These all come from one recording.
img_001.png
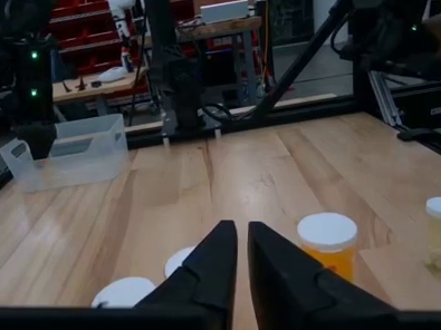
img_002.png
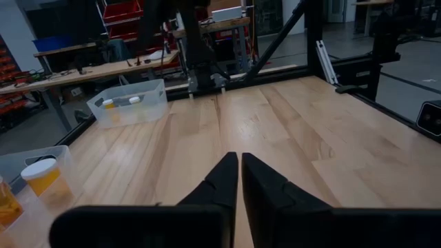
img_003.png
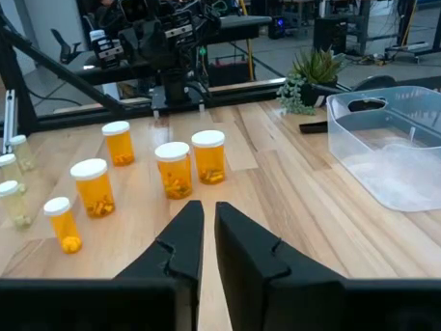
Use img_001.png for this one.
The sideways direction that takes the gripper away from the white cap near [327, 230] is left.
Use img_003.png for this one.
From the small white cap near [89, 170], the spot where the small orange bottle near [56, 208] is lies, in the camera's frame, 1 inch to the left, 2 inches down and 2 inches back.
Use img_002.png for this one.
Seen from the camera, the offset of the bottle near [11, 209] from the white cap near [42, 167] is 2 inches to the left, 3 inches down and 1 inch forward.
